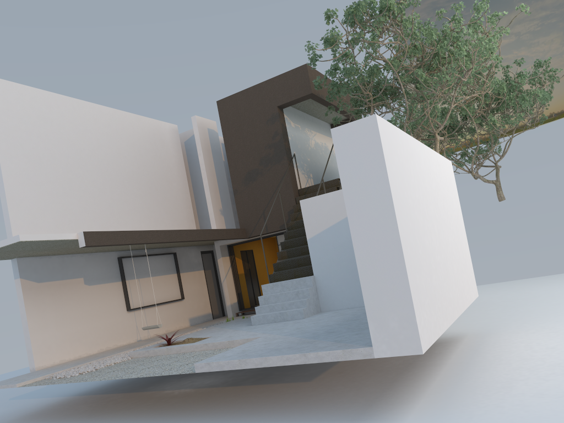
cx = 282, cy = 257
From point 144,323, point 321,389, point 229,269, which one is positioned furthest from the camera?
point 229,269

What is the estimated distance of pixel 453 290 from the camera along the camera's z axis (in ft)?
21.2

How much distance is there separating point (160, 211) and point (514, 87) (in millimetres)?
10944

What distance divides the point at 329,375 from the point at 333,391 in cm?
92

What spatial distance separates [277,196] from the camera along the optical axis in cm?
1230

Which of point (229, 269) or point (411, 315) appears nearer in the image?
point (411, 315)

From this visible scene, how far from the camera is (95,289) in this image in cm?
1073

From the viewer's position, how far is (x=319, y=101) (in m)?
12.3

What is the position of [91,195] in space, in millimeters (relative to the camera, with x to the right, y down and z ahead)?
(-4359, -1421, 11107)

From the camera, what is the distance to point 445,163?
7.82m

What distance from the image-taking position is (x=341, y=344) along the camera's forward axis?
538 cm

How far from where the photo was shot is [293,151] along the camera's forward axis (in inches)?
492

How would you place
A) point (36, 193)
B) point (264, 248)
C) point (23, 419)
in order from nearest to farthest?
point (23, 419), point (36, 193), point (264, 248)

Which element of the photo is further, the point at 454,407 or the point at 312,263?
the point at 312,263

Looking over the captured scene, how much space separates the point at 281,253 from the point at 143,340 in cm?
392

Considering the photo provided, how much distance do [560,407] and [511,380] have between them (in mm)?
1047

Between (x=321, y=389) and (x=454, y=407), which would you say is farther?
(x=321, y=389)

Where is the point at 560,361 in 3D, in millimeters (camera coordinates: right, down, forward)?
(3319, 1241, 5796)

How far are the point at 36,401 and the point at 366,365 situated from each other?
694 centimetres

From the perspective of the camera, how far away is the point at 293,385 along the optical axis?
23.3 ft

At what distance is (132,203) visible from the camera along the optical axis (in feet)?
40.0

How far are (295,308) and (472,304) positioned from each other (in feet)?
17.4

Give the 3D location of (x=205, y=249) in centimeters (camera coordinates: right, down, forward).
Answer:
(-227, -24, 1438)
